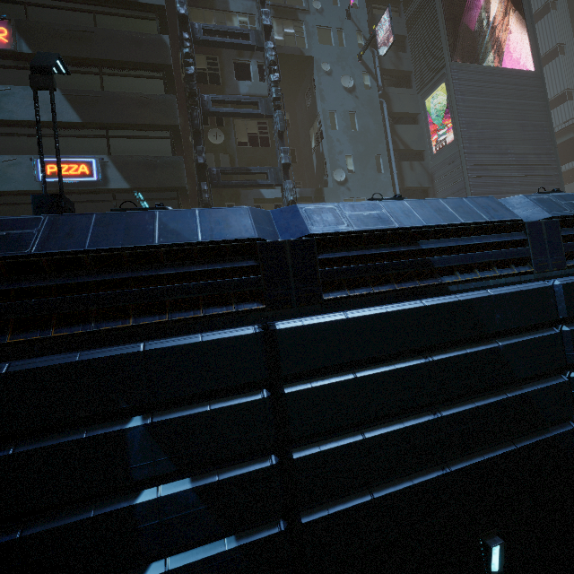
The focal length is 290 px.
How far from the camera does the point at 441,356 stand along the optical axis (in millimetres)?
5008

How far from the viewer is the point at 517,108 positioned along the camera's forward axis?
2156cm

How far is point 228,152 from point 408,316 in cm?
1603

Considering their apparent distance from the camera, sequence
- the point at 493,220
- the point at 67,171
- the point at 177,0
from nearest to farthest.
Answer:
the point at 493,220
the point at 67,171
the point at 177,0

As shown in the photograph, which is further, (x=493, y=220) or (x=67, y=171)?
(x=67, y=171)

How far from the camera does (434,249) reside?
5.96m

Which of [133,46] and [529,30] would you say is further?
[529,30]

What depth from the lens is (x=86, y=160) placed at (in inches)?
488

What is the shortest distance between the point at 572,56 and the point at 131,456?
6001 cm

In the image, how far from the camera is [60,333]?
3.95m

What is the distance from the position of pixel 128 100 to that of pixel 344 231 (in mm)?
13705

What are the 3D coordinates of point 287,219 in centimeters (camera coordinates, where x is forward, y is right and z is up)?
(551, 1, 130)

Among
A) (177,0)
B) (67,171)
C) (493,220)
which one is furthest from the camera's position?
(177,0)

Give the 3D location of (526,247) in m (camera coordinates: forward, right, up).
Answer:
(6.29, 5.26, 0.88)

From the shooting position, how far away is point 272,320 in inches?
185

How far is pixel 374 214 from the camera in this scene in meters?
5.77

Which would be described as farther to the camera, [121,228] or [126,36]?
[126,36]

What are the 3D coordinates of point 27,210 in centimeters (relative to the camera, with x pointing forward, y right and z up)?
(1210, -1095, 323)

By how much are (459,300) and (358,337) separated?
2.13 meters

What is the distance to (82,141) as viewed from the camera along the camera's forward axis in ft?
42.1

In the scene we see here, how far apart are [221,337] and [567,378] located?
22.3 feet

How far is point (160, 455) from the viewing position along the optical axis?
3.76m

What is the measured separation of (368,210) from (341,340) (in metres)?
2.86
